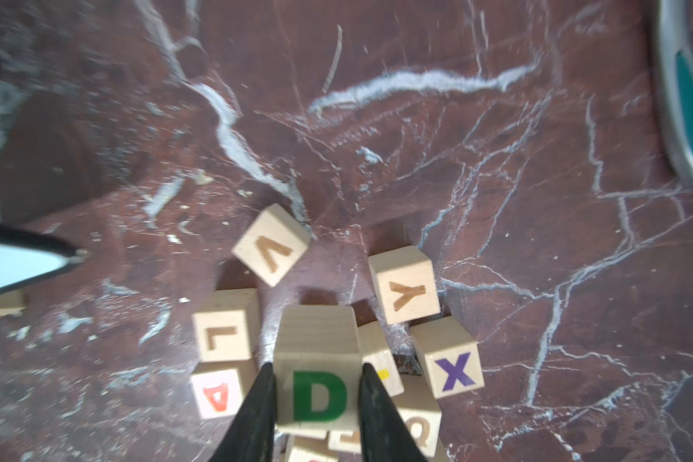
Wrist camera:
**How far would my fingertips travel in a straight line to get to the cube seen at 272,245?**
About 6.6 centimeters.

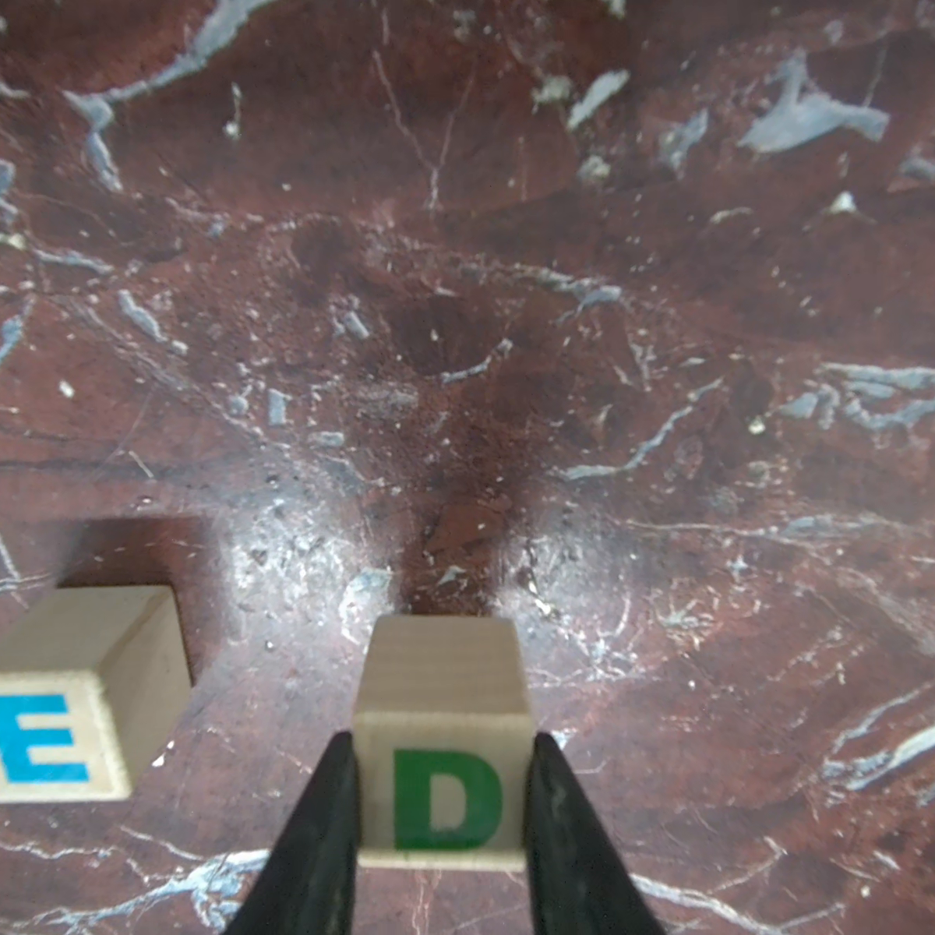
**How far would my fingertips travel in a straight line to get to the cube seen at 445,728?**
About 1.5 centimeters.

